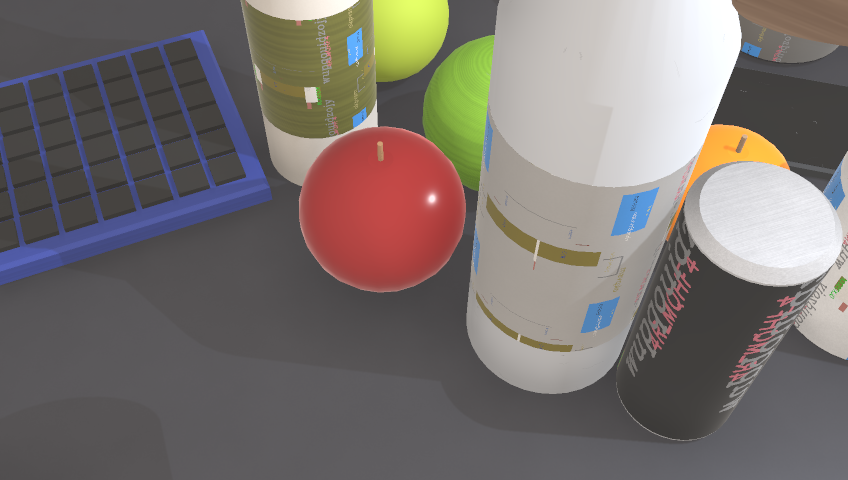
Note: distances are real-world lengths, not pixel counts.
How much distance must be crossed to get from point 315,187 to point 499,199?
0.355ft

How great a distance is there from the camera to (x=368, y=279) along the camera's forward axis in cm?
40.3

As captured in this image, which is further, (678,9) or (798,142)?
(798,142)

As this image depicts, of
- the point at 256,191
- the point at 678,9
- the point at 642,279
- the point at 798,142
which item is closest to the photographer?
the point at 678,9

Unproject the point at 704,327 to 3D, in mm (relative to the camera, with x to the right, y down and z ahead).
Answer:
(101, 31, 322)

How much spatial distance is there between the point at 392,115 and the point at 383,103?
0.011 meters

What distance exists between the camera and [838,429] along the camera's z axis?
40.2 cm

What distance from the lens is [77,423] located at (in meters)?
0.398

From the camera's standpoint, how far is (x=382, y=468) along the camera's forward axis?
0.388 metres

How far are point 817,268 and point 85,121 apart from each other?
37.0 centimetres

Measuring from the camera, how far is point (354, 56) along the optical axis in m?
0.414

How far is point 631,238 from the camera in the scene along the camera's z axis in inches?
12.39

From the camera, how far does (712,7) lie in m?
0.251

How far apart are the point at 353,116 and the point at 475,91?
0.063 m

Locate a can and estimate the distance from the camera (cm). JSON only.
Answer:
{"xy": [725, 295], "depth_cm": 30.3}

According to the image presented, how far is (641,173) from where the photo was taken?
284mm

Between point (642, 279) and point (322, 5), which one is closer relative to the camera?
point (642, 279)

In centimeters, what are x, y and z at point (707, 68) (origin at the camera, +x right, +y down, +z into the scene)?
(8.2, -5.0, 26.0)
